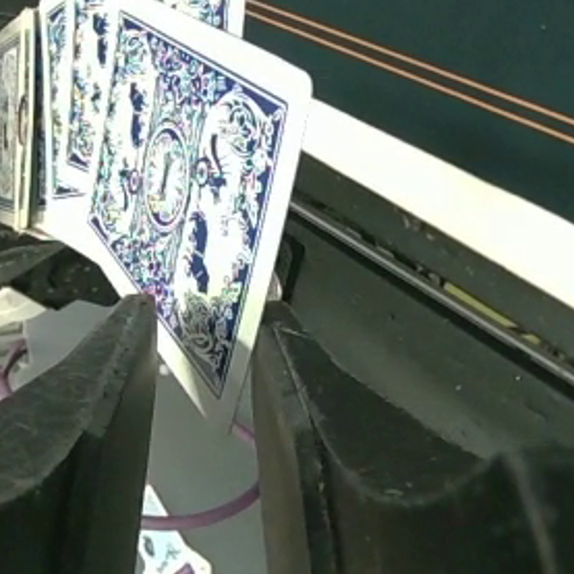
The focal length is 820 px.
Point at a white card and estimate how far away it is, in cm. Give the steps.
Location: (5, 117)
Opposite edges: (0, 221), (9, 25)
Size in pixels = √((9 - 0)² + (221 - 25)²) = 196 px
Physical size ≈ 6.4 cm
Distance from the camera = focal length · physical size / size in pixels = 820 · 6.4 / 196 = 26.8 cm
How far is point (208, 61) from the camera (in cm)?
15.3
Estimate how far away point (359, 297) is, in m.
0.46
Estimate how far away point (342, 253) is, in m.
0.47
